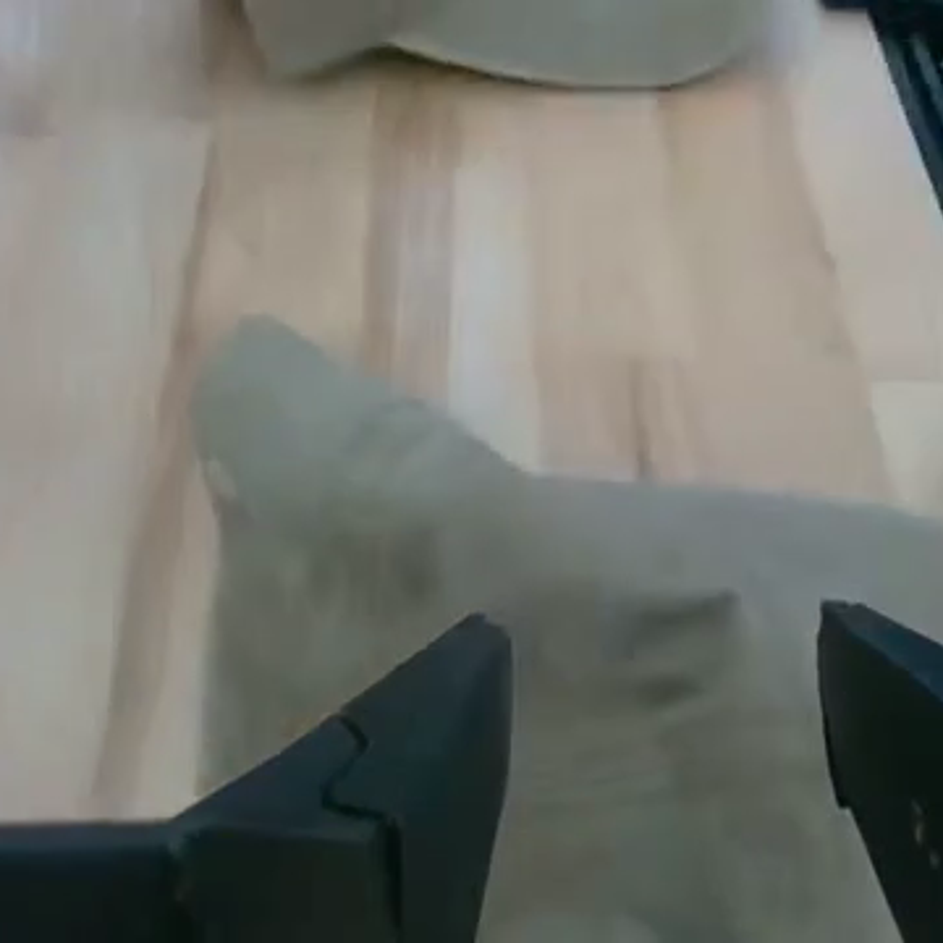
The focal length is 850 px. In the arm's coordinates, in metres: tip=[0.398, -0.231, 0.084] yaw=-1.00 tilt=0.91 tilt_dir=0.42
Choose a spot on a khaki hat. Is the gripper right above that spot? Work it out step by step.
Khaki hat: pixel (593, 43)
Going straight down, the gripper lands at: (570, 756)
Offset right in the picture ≈ 0.005 m
Offset up in the picture ≈ 0.226 m
Picture right, in the arm's axes = (cos(yaw), sin(yaw)) = (cos(-1.00), sin(-1.00)) = (0.540, -0.841)
Picture up, in the arm's axes = (-sin(yaw), cos(yaw)) = (0.841, 0.540)
Move = offset right × picture right + offset up × picture up = 0.005 × (0.540, -0.841) + 0.226 × (0.841, 0.540) = (0.193, 0.118) m
New position = tip + move = (0.398, -0.231) + (0.193, 0.118) = (0.591, -0.113) m
Distance to move = √(0.193² + 0.118²) = 0.226 m
Lined up (within 0.02 m)? 0.226 ≥ 0.02, so no
